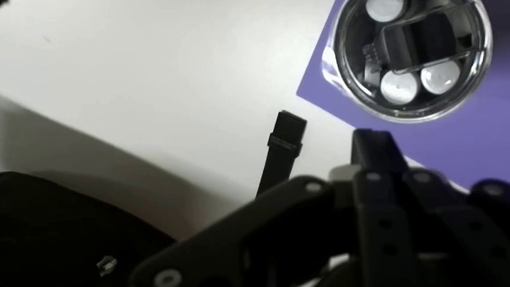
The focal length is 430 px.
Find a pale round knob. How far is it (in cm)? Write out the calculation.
Location: (439, 75)
Opposite edges: (422, 83), (460, 73)
Size in pixels = √((460 − 422)² + (83 − 73)²) = 39 px
Actual size ≈ 1.8 cm
Depth = focal length × actual size ÷ size in pixels = 430 × 1.8 ÷ 39 = 19.8 cm
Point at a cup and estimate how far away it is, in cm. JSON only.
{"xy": [363, 53], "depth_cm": 24.7}
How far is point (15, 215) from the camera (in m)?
0.41
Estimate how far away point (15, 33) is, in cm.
49.4
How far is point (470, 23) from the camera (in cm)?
21.7
